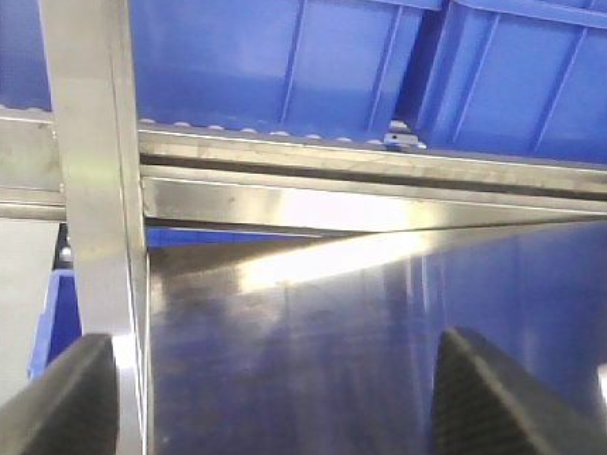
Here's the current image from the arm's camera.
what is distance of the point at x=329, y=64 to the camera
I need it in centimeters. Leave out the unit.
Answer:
72.4
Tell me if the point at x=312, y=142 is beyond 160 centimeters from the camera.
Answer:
Nope
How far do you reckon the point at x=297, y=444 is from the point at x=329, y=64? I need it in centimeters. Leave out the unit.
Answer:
41.9
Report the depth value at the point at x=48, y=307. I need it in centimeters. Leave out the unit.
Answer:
118.6
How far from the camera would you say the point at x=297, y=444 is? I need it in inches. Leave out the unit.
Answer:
17.2
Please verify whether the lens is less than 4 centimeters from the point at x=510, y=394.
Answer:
Nope
